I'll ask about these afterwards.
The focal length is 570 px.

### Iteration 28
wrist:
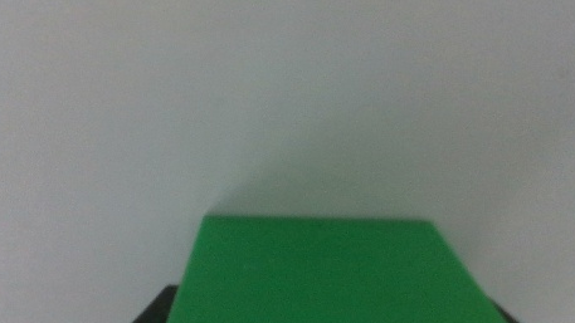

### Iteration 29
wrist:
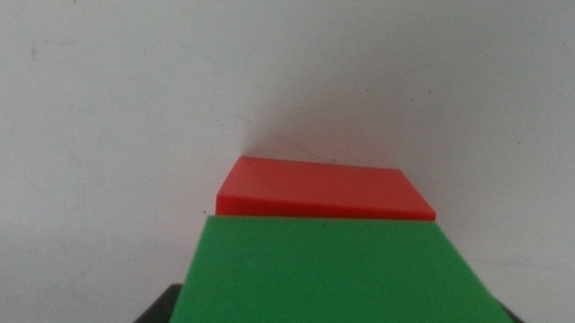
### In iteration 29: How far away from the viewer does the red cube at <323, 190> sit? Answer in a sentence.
Measured from the camera, the red cube at <323, 190> is 14.1 cm away.

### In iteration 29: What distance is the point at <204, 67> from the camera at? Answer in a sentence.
By my estimate, the point at <204, 67> is 16.8 cm from the camera.

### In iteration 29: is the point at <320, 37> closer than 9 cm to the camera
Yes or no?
no

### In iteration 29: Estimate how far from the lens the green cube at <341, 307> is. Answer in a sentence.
Looking through the camera, the green cube at <341, 307> is about 8.7 cm away.

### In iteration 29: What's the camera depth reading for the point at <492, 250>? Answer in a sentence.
From where the picture was taken, the point at <492, 250> is about 17.5 cm away.

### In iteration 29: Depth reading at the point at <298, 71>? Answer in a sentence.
Along the camera's viewing axis, the point at <298, 71> is 16.8 cm out.

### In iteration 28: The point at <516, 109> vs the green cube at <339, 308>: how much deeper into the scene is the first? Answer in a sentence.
The depth offset of the point at <516, 109> relative to the green cube at <339, 308> is 2.9 cm.

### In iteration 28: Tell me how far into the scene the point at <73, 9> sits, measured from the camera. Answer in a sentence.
From where the picture was taken, the point at <73, 9> is about 10.9 cm away.

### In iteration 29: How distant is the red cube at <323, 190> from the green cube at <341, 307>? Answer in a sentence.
The segment joining the green cube at <341, 307> and the red cube at <323, 190> has a length of 5.6 cm.

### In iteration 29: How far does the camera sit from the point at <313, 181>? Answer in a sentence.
Along the camera's viewing axis, the point at <313, 181> is 14.9 cm out.

